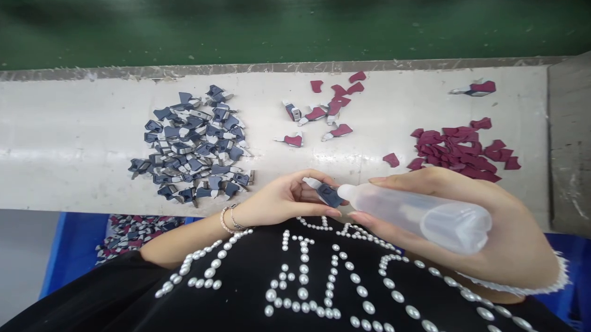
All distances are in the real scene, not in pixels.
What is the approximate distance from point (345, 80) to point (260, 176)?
12.30 inches

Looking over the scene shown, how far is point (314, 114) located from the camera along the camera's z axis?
28.5 centimetres

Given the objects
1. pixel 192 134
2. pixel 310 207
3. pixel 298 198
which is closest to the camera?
pixel 310 207

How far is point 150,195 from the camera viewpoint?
0.296 meters

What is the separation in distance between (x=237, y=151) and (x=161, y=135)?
15.7cm

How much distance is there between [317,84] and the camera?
0.295m

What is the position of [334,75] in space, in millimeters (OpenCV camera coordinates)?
(79, -244, 300)

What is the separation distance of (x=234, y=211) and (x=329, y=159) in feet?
0.696

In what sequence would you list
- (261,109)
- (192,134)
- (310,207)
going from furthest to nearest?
(261,109)
(192,134)
(310,207)

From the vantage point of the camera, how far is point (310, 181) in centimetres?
18.6

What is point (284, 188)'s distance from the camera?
0.184 m

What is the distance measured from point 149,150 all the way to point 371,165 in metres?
0.487

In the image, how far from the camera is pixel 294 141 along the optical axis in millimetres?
285

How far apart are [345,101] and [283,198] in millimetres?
280

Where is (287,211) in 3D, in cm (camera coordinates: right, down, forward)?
(-1.0, 7.1, 17.5)

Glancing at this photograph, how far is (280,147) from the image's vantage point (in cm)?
30.0

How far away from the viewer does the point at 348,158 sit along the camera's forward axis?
308mm

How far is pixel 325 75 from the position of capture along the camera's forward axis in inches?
11.76

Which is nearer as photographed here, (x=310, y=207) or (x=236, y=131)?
(x=310, y=207)

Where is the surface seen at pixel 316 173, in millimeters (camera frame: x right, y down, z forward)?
(27, 12, 193)

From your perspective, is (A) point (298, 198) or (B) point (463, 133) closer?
(A) point (298, 198)

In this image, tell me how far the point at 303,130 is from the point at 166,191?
330 mm
